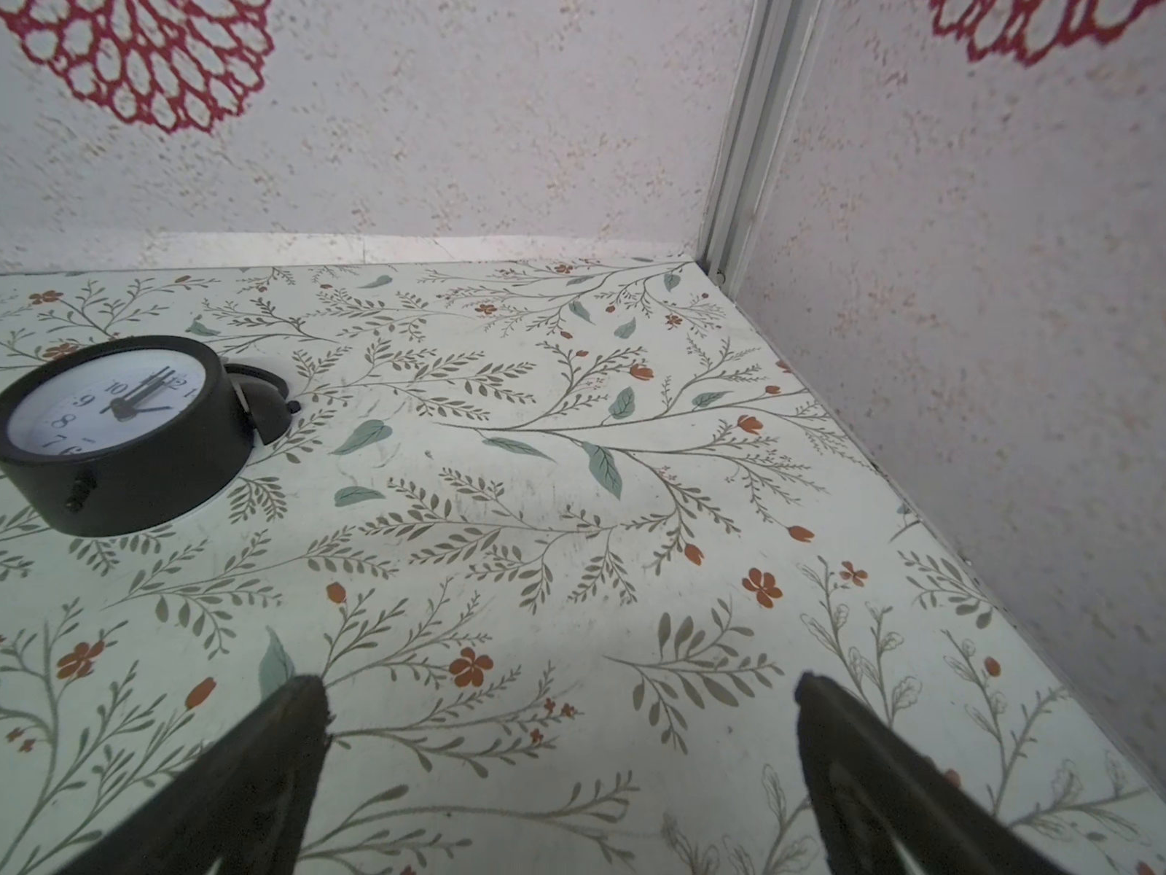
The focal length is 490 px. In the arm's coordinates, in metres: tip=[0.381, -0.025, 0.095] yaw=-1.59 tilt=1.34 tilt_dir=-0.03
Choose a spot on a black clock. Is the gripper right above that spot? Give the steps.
Black clock: pixel (95, 466)
Going straight down, the gripper lands at: (547, 833)
Offset right in the image ≈ -0.178 m
Offset up in the image ≈ 0.098 m
Image right, in the arm's axes = (cos(yaw), sin(yaw)) = (cos(-1.59), sin(-1.59)) = (-0.019, -1.000)
Image up, in the arm's axes = (-sin(yaw), cos(yaw)) = (1.000, -0.019)
Move = offset right × image right + offset up × image up = -0.178 × (-0.019, -1.000) + 0.098 × (1.000, -0.019) = (0.101, 0.176) m
Goal = tip + move = (0.381, -0.025) + (0.101, 0.176) = (0.482, 0.151) m
Distance to move = √(0.101² + 0.176²) = 0.203 m
Lined up (within 0.02 m)? 0.203 ≥ 0.02, so no
